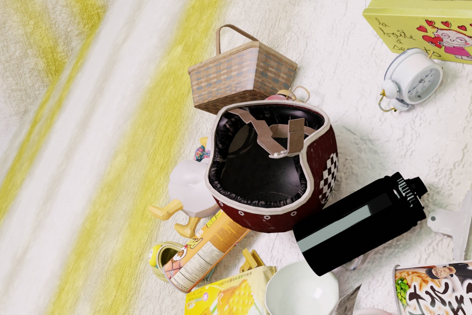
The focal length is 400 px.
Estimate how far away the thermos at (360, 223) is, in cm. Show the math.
Edge pixels: (301, 253), (426, 187)
True size parallel to the image plane ≈ 20.9 cm
Apparent size = sqrt((426 - 301)^2 + (253 - 187)^2) = 141 px
Distance = focal length * true size / apparent size = 400 * 20.9 / 141 = 59.3 cm
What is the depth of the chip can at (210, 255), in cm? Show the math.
Edge pixels: (235, 221), (172, 284)
True size parallel to the image plane ≈ 17.8 cm
Apparent size = sqrt((235 - 172)^2 + (284 - 221)^2) = 89 px
Distance = focal length * true size / apparent size = 400 * 17.8 / 89 = 80.0 cm
